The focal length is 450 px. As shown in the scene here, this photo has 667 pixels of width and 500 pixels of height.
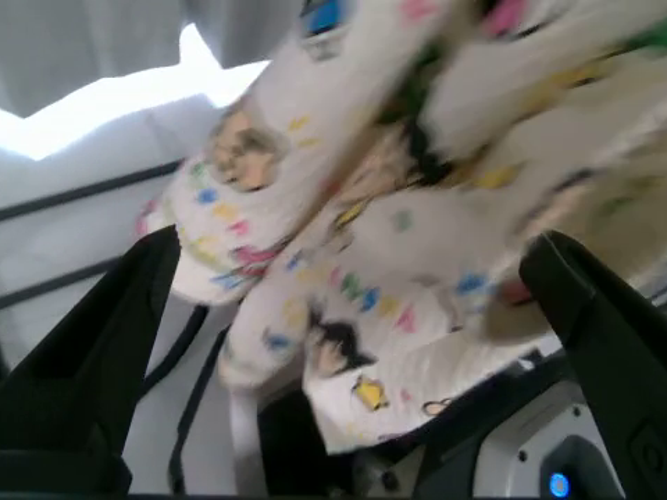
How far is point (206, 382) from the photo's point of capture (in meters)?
0.488

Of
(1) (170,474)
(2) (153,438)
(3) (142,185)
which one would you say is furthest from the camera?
(3) (142,185)

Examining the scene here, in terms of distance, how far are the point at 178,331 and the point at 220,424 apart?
0.988 feet

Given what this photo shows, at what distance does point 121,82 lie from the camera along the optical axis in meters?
0.834

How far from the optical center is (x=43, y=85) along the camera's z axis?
0.728 meters

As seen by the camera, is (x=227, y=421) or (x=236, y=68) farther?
(x=236, y=68)

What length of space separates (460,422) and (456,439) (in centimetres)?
1.6

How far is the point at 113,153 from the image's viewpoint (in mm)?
801

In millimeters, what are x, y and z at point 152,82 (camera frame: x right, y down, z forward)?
(-357, -328, 865)

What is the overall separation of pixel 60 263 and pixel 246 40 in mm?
569

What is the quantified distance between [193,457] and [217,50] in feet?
2.523

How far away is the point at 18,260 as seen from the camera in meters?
0.690

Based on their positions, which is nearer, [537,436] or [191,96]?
[537,436]

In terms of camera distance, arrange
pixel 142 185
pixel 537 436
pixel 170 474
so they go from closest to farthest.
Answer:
pixel 537 436
pixel 170 474
pixel 142 185

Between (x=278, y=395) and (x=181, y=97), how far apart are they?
0.654 meters

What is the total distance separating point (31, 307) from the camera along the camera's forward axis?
2.195ft

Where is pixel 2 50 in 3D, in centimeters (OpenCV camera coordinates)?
(-49.3, -29.7, 64.1)

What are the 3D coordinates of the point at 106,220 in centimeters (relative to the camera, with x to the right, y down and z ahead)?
(-39.5, -5.1, 76.0)

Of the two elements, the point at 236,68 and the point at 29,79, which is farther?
the point at 236,68

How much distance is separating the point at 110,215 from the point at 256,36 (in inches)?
18.72

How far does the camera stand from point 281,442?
1.595ft

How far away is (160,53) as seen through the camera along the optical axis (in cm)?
84.2

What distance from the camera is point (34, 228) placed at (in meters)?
0.714
